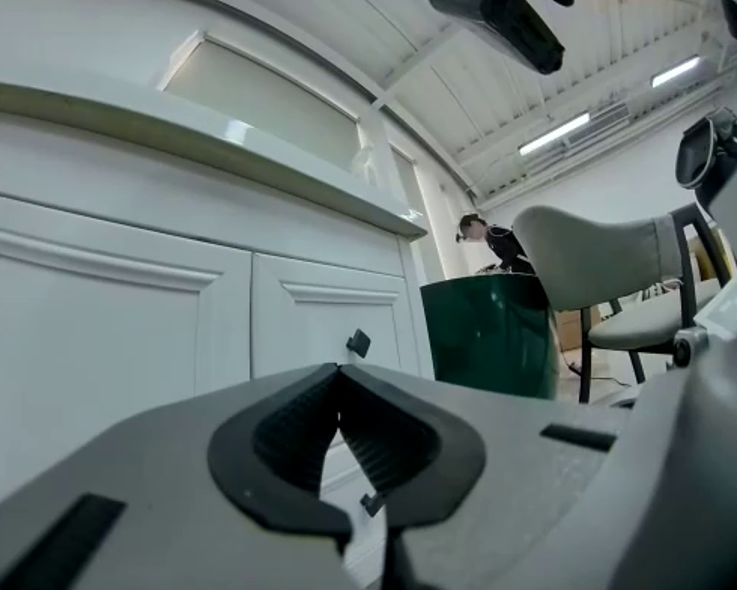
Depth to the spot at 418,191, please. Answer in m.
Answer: 2.649 m
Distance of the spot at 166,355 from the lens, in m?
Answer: 0.148 m
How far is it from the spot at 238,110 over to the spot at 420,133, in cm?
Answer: 224.0 cm
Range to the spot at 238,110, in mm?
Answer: 934 mm
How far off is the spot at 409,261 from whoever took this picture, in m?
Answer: 0.476 m
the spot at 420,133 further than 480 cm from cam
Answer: no
